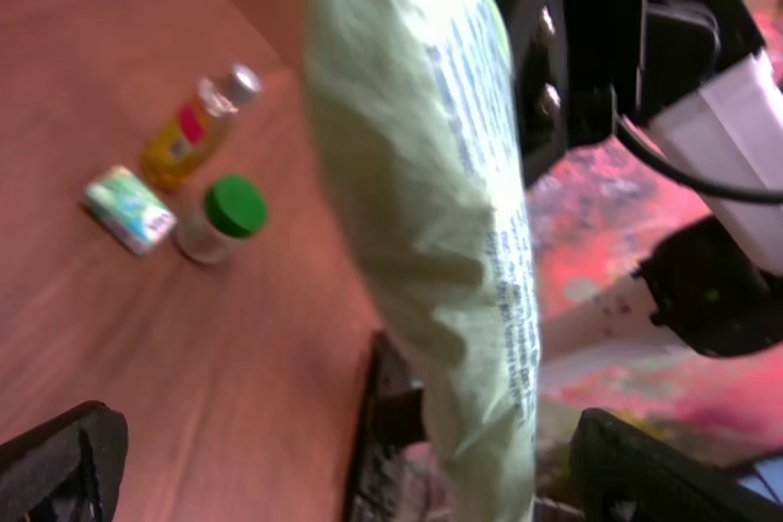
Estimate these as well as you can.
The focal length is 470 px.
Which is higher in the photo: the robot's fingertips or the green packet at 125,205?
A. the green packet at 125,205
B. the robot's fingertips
A.
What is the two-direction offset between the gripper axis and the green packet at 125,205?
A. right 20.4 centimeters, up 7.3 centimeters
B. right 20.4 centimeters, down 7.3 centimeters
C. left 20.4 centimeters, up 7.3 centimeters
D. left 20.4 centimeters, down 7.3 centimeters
D.
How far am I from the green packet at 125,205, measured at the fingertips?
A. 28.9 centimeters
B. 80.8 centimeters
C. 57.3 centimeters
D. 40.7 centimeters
D.
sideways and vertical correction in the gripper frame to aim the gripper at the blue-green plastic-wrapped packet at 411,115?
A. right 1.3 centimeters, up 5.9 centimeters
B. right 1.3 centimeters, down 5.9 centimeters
A.
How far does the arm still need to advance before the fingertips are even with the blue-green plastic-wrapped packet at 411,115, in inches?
0.5 inches
